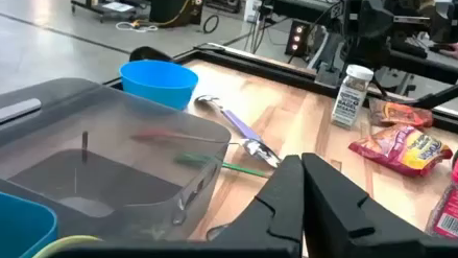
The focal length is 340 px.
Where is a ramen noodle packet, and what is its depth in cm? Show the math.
Pixel: (388, 114)
Endpoints: (371, 111), (432, 114)
Apparent size = sqrt((432 - 371)^2 + (114 - 111)^2) = 61 px
Physical size: about 11.9 cm
Depth = focal length * physical size / apparent size = 340 * 11.9 / 61 = 66.3 cm
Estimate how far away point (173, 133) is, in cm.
34.0
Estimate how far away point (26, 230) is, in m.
0.21
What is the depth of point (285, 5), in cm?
122.5
